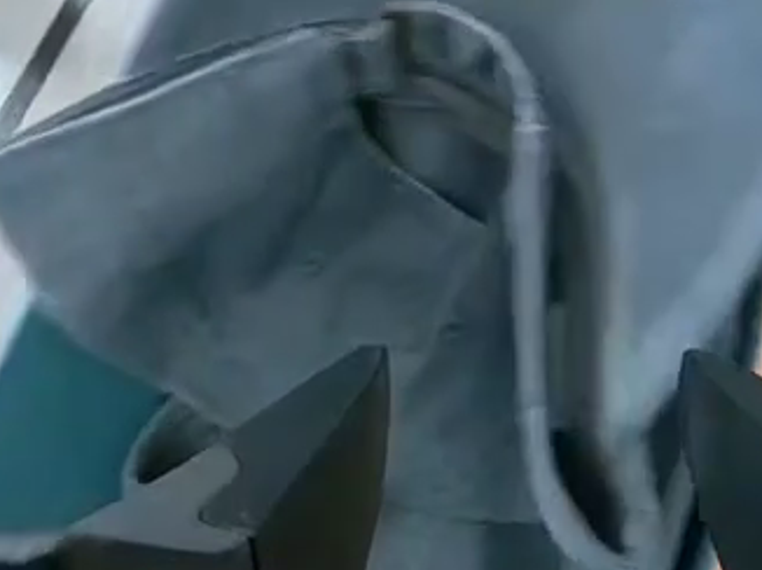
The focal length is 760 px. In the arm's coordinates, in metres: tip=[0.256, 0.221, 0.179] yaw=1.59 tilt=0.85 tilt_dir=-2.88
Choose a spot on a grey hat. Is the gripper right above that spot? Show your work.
Grey hat: pixel (426, 230)
Going straight down, the gripper lands at: (608, 475)
Error right in the picture ≈ -0.053 m
Error up in the picture ≈ 0.081 m
Picture right, in the arm's axes = (cos(yaw), sin(yaw)) = (cos(1.59), sin(1.59)) = (-0.019, 1.000)
Picture up, in the arm's axes = (-sin(yaw), cos(yaw)) = (-1.000, -0.019)
Move = error right × picture right + error up × picture up = -0.053 × (-0.019, 1.000) + 0.081 × (-1.000, -0.019) = (-0.080, -0.055) m
New position = tip + move = (0.256, 0.221) + (-0.080, -0.055) = (0.176, 0.166) m
Length of the move = √((-0.080)² + (-0.055)²) = 0.097 m
Lined up (within 0.02 m)? 0.097 ≥ 0.02, so no
